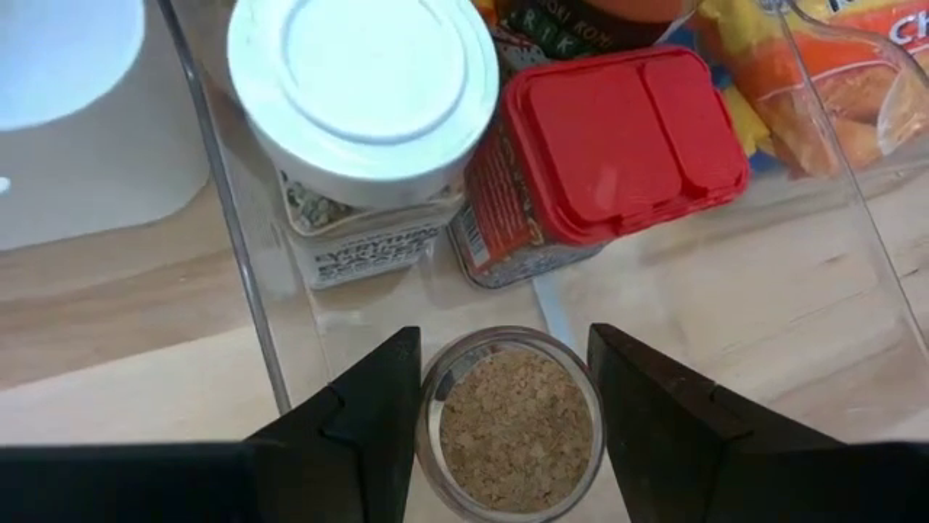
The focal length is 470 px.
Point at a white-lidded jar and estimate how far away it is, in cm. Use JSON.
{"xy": [366, 79], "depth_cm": 7.6}
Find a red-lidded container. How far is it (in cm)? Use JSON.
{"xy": [611, 154], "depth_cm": 11.7}
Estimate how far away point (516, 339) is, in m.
0.094
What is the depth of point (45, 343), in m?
0.151
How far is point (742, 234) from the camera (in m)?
0.233
